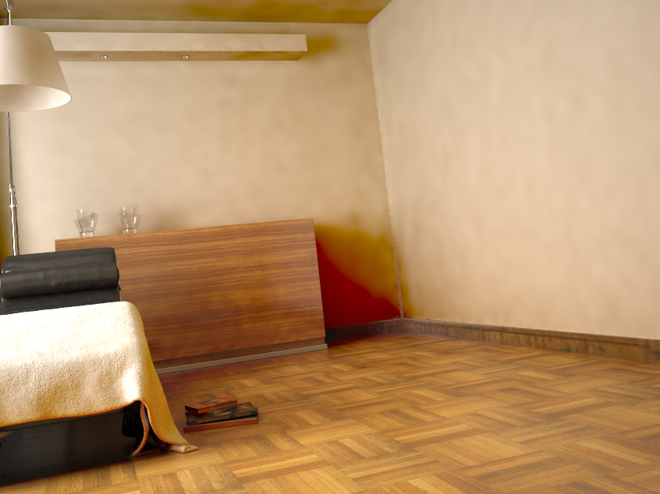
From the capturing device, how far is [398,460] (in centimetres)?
201

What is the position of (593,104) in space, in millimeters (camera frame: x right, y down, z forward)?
(1238, -669, 3209)

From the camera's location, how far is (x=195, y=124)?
16.3 feet

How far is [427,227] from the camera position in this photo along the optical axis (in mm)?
4895

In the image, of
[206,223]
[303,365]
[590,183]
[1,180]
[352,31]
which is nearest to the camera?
[590,183]

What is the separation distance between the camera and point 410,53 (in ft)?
15.9

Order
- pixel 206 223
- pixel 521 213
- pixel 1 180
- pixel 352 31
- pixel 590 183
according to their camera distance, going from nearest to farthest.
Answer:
pixel 590 183, pixel 521 213, pixel 1 180, pixel 206 223, pixel 352 31

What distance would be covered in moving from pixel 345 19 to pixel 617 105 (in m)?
2.79

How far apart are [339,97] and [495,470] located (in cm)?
396

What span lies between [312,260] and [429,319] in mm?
972

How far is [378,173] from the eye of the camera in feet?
17.8

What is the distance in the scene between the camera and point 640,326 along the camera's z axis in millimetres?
3112

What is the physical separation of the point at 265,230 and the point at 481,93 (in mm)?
1668

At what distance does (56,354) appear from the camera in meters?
2.30

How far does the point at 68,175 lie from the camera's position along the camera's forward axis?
4668 mm

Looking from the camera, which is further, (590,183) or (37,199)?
(37,199)

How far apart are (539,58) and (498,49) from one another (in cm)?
37

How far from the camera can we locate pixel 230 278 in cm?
455

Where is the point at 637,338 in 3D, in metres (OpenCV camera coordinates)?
(1.37, 0.40, 3.13)

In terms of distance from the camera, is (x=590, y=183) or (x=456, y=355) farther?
(x=456, y=355)

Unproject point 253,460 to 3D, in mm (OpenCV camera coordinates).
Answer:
(-235, 652, 2167)

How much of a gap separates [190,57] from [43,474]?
3363mm
